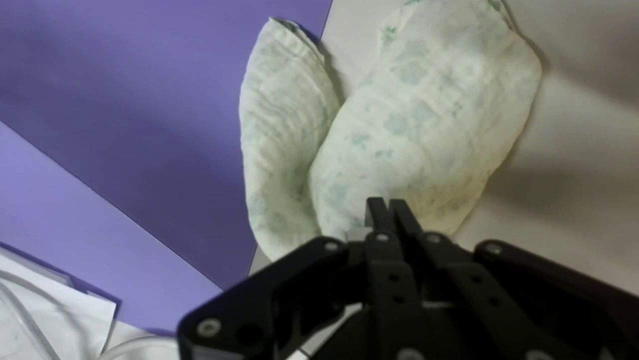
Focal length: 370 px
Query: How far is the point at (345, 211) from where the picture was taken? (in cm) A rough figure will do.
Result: Its depth is about 22 cm.
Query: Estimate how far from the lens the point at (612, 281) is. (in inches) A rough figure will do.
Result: Approximately 10 in.
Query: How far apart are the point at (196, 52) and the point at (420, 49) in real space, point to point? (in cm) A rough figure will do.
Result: 15 cm
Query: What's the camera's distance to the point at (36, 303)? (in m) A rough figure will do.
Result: That's 0.32 m.
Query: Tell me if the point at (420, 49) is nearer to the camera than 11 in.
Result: Yes
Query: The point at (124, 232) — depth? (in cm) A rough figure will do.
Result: 30 cm from the camera.
